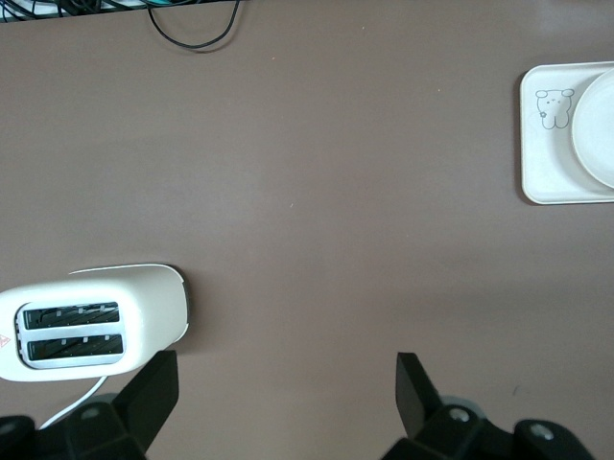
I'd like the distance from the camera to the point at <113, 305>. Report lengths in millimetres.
527 mm
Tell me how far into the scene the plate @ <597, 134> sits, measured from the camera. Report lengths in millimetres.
592 mm
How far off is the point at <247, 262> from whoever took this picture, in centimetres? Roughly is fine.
62 cm
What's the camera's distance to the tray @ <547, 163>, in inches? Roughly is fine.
23 in
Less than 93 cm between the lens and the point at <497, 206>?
yes
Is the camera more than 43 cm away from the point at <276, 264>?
yes
